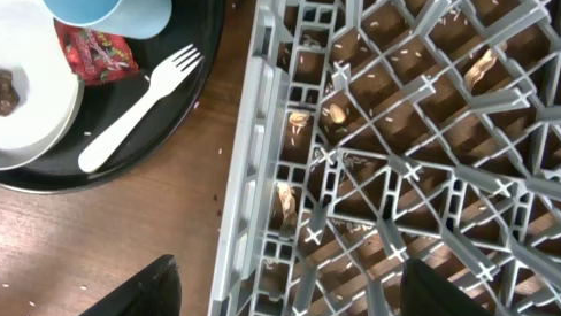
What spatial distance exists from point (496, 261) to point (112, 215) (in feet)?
1.131

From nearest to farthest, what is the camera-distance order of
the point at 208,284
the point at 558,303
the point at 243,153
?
1. the point at 243,153
2. the point at 558,303
3. the point at 208,284

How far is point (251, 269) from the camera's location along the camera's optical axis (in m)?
0.310

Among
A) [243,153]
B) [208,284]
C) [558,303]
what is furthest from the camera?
[208,284]

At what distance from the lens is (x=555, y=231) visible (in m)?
0.285

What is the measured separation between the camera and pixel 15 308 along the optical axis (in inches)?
15.60

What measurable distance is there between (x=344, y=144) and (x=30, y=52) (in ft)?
1.058

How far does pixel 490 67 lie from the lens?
0.959ft

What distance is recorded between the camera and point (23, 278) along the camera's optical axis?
0.393 meters

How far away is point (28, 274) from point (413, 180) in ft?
1.286

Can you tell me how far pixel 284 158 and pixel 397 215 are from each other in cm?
10.5

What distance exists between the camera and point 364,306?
32.5cm

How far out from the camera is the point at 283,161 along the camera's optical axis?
12.44 inches

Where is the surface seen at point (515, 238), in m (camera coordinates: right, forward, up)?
(0.186, 0.294, -0.063)

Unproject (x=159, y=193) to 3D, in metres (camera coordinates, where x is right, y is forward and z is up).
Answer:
(-0.116, 0.359, -0.034)

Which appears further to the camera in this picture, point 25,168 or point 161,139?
point 25,168

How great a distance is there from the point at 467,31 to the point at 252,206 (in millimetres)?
222

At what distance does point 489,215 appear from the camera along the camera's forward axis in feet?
0.954

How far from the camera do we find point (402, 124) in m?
0.308

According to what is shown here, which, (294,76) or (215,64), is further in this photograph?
(215,64)

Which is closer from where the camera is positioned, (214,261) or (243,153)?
(243,153)

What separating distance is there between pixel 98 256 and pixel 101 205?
52 millimetres

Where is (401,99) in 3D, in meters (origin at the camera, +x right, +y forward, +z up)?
(0.095, 0.289, 0.046)
